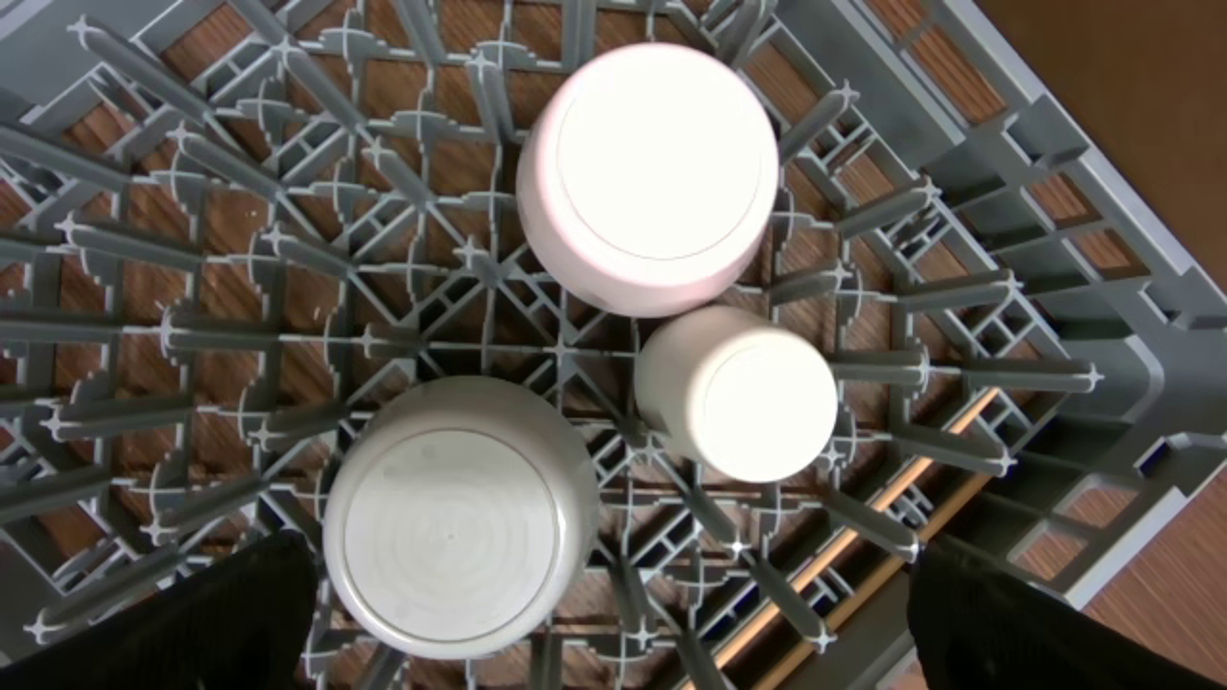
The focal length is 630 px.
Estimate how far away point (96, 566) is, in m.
0.30
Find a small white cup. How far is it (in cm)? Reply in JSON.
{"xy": [739, 391], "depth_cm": 22.4}
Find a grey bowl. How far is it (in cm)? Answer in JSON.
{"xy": [463, 543], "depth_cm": 23.5}
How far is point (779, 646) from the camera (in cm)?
32.7
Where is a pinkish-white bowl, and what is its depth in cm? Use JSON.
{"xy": [650, 177], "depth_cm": 24.3}
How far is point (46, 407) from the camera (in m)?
0.30
